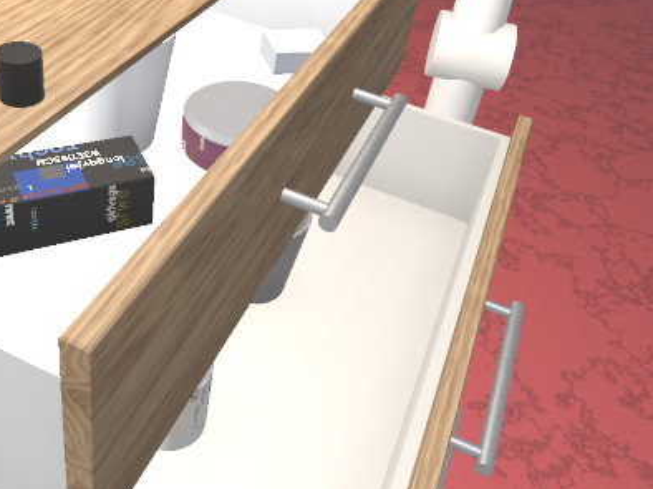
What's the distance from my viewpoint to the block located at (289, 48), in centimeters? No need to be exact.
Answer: 62 centimeters
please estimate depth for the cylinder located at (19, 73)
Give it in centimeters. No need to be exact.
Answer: 29 centimeters
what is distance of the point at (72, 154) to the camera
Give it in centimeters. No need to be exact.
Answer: 43 centimeters
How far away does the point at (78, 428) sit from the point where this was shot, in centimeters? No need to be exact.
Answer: 26 centimeters
